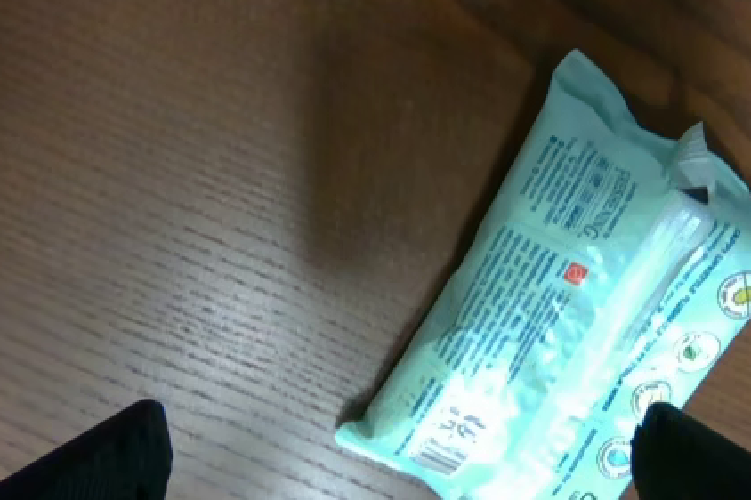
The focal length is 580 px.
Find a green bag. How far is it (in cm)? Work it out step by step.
Position in the image: (629, 258)
Opposite edges: (463, 262), (687, 397)
Span in pixels = sqrt((687 - 463)^2 + (397 - 262)^2) = 262 px
Physical span ≈ 7.3 cm
Depth = focal length * physical span / span in pixels = 580 * 7.3 / 262 = 16.2 cm
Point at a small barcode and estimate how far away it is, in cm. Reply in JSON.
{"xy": [438, 458], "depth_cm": 16.4}
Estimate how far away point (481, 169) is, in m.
0.169
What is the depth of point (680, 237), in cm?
14.7
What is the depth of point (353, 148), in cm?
16.7
